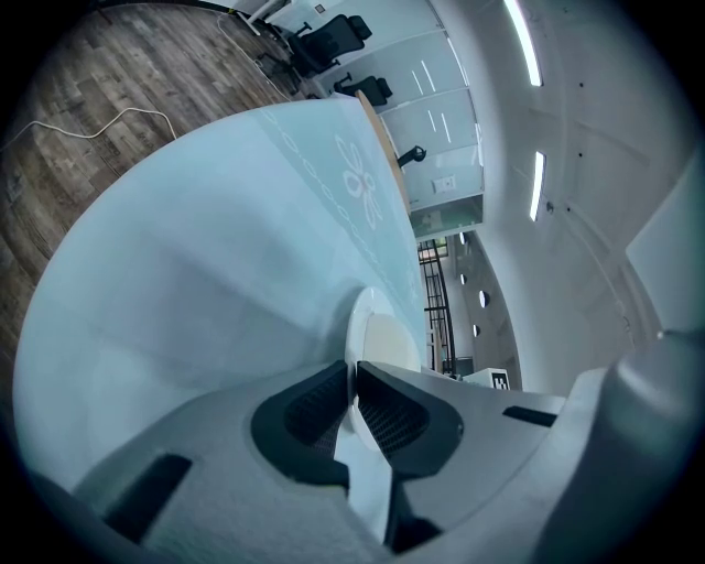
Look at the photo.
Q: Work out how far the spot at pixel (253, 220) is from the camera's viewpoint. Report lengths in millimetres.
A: Around 72 millimetres.
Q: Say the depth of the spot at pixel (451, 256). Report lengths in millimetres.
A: Around 4437 millimetres.
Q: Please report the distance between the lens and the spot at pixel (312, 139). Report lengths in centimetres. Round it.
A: Around 13 centimetres.
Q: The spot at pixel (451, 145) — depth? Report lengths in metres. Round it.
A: Around 2.26 metres.
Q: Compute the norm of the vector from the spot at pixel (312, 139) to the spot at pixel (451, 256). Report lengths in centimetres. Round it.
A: Around 524 centimetres.
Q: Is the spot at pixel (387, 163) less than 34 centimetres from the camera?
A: No.
